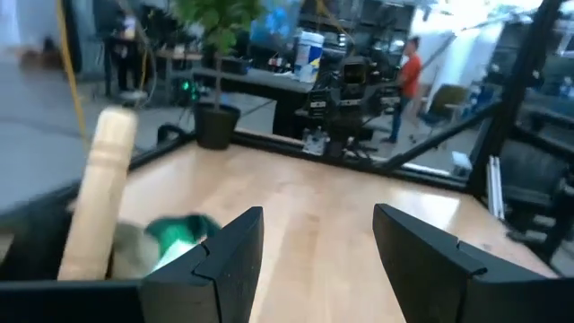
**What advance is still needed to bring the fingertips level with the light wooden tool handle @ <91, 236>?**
around 0.013 m

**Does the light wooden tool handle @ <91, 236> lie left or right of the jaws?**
left

